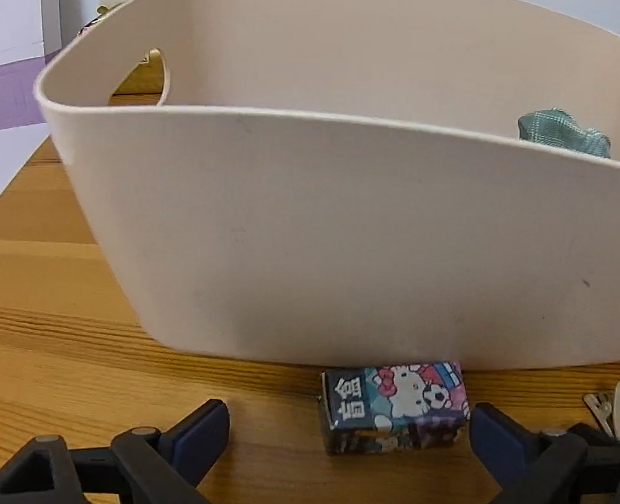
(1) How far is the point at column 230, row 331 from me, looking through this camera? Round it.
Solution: about 0.15 meters
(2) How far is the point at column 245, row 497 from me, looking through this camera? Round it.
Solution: about 0.14 meters
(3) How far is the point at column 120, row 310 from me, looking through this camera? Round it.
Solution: about 0.20 meters
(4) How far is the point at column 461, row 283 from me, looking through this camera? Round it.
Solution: about 0.12 meters
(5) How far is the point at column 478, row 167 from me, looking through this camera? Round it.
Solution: about 0.09 meters
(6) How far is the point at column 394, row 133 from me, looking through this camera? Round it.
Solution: about 0.08 meters
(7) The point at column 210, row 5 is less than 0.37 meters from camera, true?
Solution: yes
